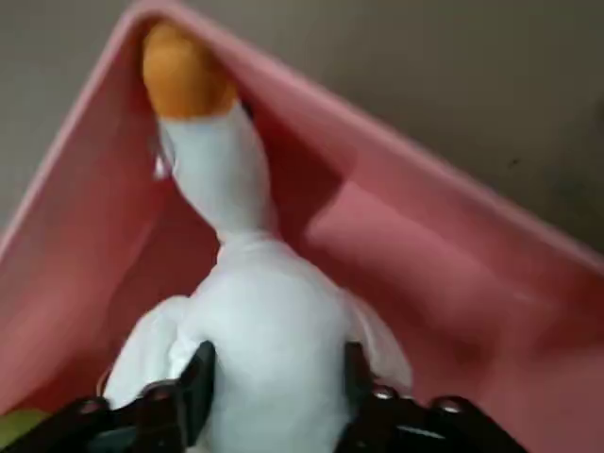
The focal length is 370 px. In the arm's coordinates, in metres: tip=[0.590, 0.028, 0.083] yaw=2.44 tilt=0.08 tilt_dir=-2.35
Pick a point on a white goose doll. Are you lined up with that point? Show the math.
White goose doll: at (250, 329)
Where the gripper would land: (283, 356)
Gap right in the picture ≈ -0.010 m
Gap up in the picture ≈ 0.019 m
Picture right, in the arm's axes = (cos(yaw), sin(yaw)) = (cos(2.44), sin(2.44)) = (-0.764, 0.645)
Picture up, in the arm's axes = (-sin(yaw), cos(yaw)) = (-0.645, -0.764)
Move = gap right * picture right + gap up * picture up = -0.010 * (-0.764, 0.645) + 0.019 * (-0.645, -0.764) = (-0.005, -0.021) m
Target = tip + move = (0.590, 0.028) + (-0.005, -0.021) = (0.585, 0.007) m
Distance to move = sqrt((-0.005)^2 + (-0.021)^2) = 0.022 m
Lined up (within 0.02 m)? 0.022 >= 0.02, so no
